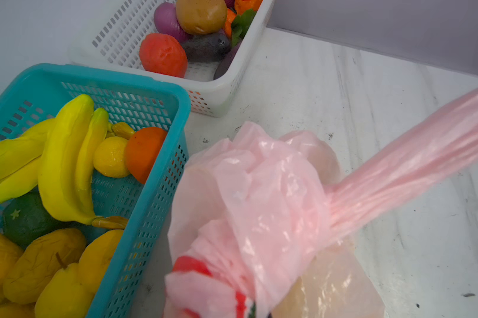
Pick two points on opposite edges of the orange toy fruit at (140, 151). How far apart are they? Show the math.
Real size: about 6.3 cm
Edge pixels: (131, 173), (152, 127)
Size in the image = sqrt((152 - 131)^2 + (173 - 127)^2) = 51 px
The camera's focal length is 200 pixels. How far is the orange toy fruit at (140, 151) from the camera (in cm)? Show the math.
Depth = focal length * real size / size in the image = 200 * 6.3 / 51 = 24.7 cm
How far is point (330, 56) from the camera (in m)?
0.377
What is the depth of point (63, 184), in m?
0.259
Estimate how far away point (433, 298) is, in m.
0.226
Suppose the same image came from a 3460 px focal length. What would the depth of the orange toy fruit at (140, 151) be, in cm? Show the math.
Depth = focal length * real size / size in the image = 3460 * 6.3 / 51 = 427.4 cm
